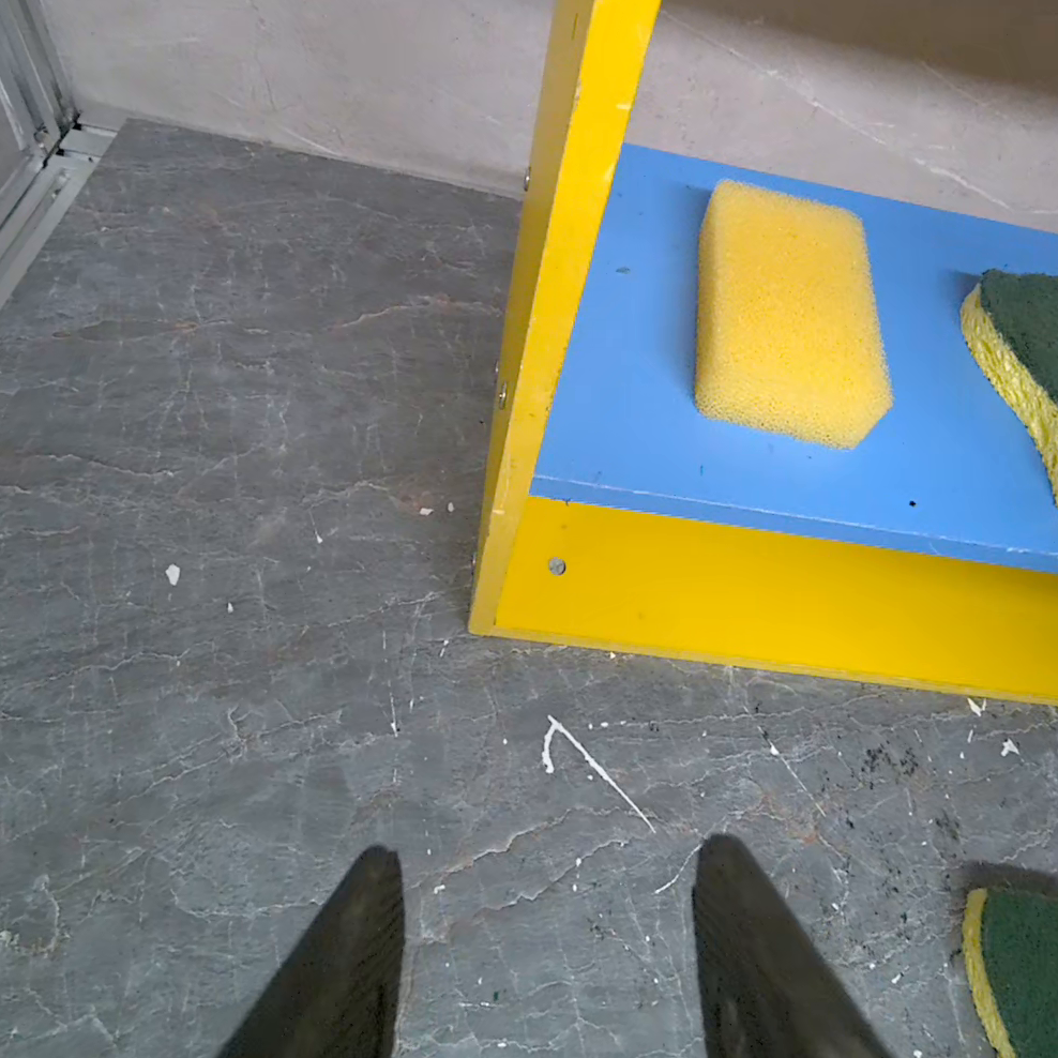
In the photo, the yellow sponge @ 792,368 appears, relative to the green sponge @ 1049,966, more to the left.
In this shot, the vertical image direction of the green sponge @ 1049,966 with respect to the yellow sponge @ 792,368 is down.
